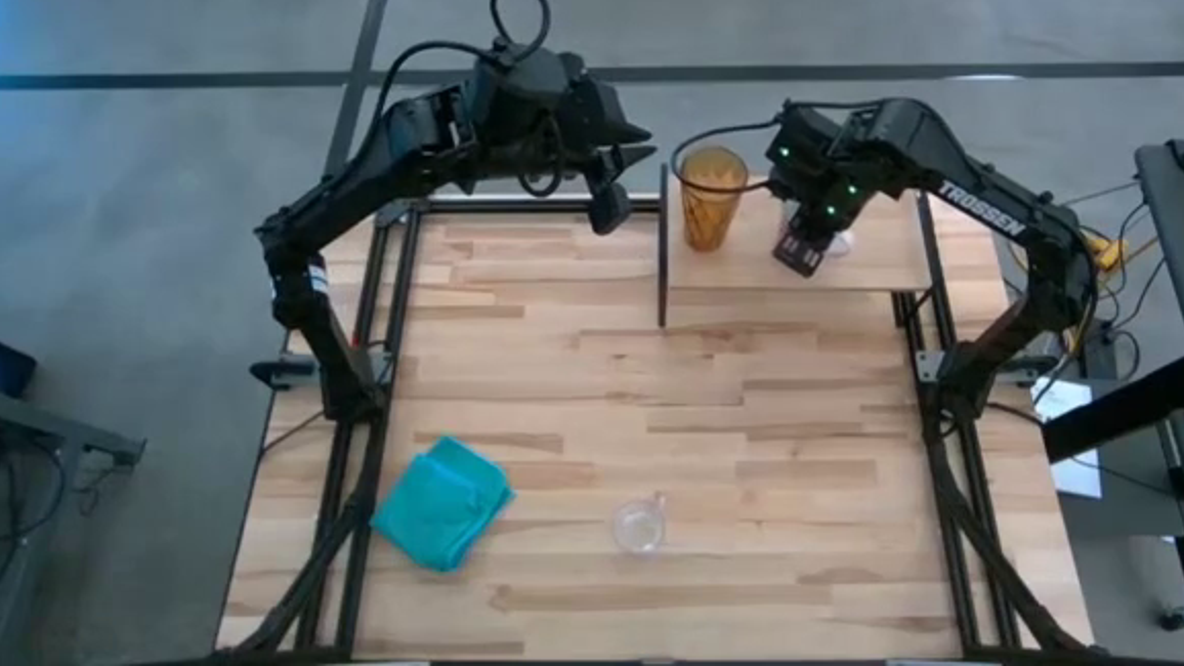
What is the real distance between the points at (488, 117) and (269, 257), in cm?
25.8
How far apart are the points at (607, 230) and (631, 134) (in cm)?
12.0
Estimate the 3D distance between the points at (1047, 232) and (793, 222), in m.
0.283
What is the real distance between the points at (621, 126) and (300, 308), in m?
0.379
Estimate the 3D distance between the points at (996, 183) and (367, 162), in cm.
59.3
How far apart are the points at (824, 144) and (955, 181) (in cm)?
13.7
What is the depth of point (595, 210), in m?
0.643
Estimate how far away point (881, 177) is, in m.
0.669
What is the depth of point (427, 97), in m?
0.575
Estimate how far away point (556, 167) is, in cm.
62.9
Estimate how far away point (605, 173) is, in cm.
64.6
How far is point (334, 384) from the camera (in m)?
0.883
